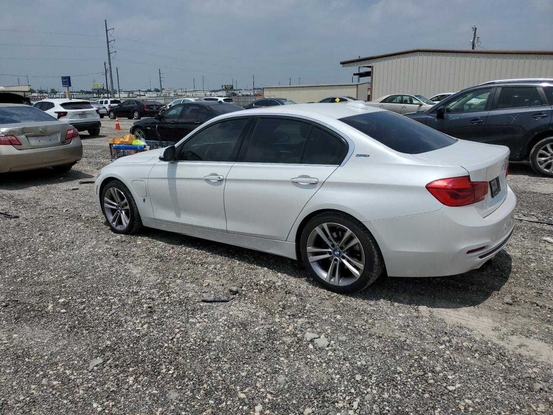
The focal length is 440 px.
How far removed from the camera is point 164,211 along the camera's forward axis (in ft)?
16.4

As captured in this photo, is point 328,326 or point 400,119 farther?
point 400,119

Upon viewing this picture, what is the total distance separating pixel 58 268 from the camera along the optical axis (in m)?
4.66

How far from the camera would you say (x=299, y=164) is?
154 inches

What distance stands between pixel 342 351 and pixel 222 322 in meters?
0.99

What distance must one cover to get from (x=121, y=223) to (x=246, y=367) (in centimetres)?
332

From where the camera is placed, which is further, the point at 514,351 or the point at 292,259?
the point at 292,259

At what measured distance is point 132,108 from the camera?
32344mm

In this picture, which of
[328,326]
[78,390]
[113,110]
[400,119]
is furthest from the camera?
[113,110]

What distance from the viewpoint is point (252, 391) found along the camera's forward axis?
2719mm

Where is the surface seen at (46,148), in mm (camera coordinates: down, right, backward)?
(-1148, -4487, -8617)

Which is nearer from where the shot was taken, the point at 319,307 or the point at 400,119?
the point at 319,307

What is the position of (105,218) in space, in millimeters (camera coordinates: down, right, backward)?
(141, -2282, -5910)

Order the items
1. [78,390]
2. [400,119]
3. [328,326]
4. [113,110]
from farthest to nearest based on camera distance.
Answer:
[113,110]
[400,119]
[328,326]
[78,390]

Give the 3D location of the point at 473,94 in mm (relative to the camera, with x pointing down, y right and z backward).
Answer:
(-2277, 3989, -8953)

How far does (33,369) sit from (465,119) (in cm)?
858

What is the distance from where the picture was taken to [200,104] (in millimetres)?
11938

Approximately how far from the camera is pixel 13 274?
457 cm

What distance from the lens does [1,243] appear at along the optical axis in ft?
18.0

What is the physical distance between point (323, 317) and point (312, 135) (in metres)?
1.57

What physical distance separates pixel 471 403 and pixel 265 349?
4.41ft

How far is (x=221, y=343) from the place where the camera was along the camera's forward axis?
3223 mm

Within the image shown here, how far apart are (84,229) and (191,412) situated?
403cm
